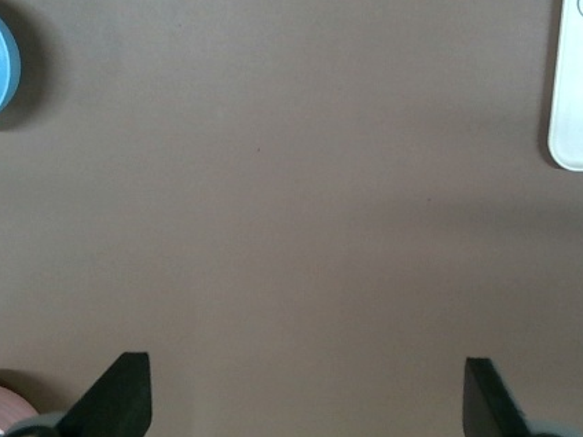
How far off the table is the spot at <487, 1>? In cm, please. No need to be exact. Its height is 0 centimeters.
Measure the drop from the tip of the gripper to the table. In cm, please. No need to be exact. The drop is 41 centimeters.
